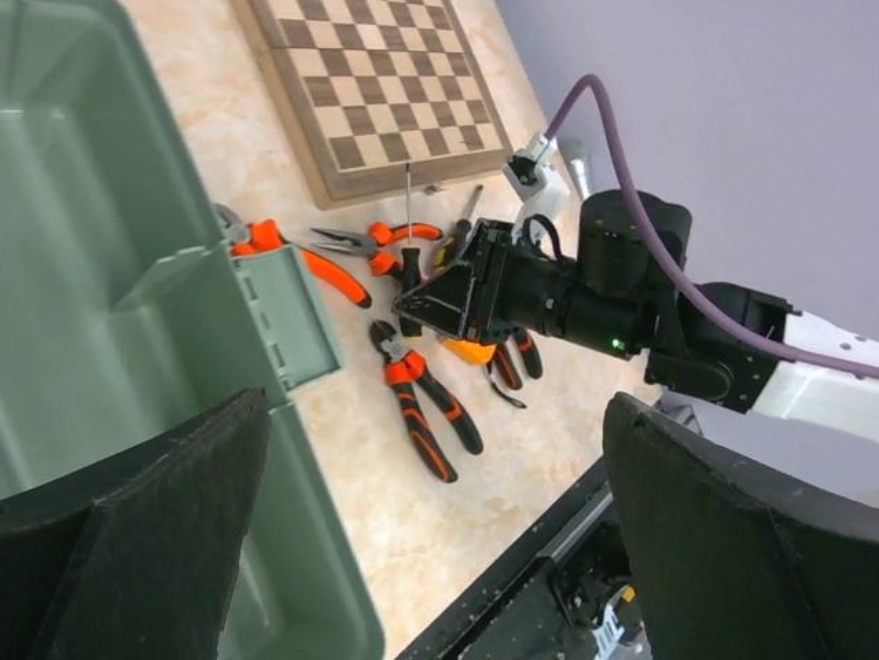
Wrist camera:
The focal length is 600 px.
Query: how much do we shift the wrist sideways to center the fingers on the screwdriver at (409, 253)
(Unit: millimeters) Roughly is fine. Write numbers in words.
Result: left: twenty millimetres
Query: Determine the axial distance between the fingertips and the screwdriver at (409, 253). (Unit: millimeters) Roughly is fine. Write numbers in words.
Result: three hundred thirty millimetres
